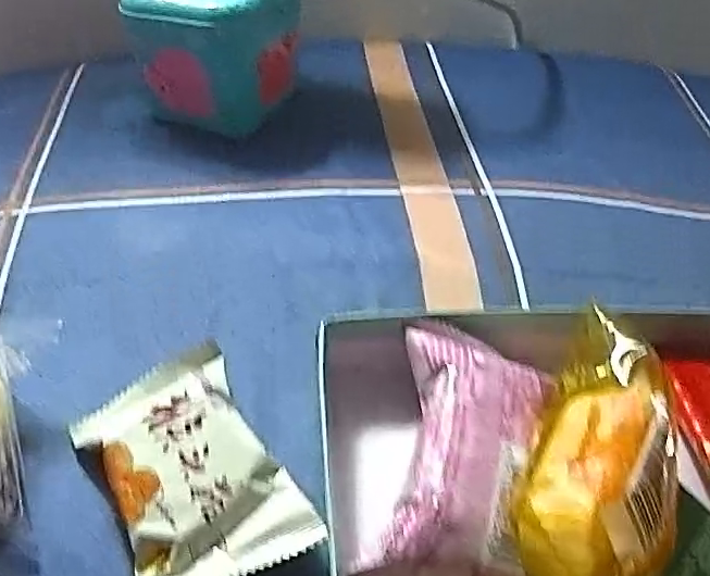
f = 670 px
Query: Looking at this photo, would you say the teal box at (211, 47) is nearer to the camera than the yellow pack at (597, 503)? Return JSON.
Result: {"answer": false}
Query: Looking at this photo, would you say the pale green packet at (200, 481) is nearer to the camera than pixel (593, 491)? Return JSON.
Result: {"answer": false}
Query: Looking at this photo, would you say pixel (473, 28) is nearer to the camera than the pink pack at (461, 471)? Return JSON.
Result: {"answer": false}
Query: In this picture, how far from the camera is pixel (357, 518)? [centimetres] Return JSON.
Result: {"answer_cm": 22.0}
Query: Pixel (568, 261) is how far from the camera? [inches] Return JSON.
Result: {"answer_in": 12.3}
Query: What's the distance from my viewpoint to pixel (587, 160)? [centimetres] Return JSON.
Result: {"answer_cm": 37.2}
